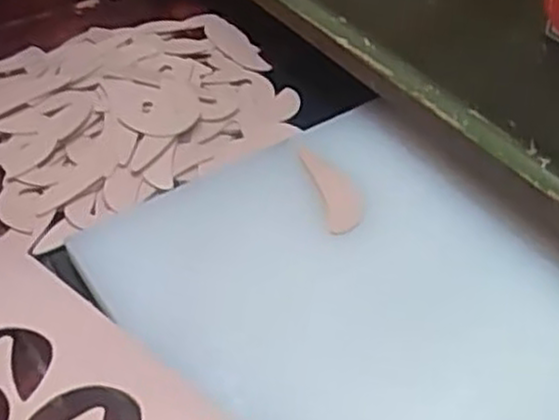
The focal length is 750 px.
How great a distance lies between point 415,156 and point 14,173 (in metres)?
0.341

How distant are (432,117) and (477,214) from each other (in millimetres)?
86

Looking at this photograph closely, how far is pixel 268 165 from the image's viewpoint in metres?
0.635

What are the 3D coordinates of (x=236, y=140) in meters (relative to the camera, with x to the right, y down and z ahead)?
(-0.039, -0.063, 0.684)

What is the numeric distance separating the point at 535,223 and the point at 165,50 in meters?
0.428

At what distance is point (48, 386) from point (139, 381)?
0.054m

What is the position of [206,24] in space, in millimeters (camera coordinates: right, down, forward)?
(-82, -209, 848)

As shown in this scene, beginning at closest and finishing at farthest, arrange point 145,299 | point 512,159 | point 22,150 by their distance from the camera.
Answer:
point 512,159
point 145,299
point 22,150

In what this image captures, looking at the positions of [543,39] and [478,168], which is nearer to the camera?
[543,39]

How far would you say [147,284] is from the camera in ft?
1.960

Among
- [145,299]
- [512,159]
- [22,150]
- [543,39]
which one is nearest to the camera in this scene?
[543,39]

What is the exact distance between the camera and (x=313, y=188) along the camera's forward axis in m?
0.611

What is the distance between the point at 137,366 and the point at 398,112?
298mm

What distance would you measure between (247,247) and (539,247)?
22.4 cm

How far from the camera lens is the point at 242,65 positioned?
2.566 feet

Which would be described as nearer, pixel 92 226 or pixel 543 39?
pixel 543 39

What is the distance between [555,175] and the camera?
19.88 inches

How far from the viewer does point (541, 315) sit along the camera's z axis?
1.672 feet

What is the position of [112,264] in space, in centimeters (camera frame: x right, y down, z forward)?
(-13.0, 4.2, 60.1)

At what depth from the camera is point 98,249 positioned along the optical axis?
604mm

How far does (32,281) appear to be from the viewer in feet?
1.831

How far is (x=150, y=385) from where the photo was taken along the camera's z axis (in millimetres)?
469

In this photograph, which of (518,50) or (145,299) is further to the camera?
(145,299)
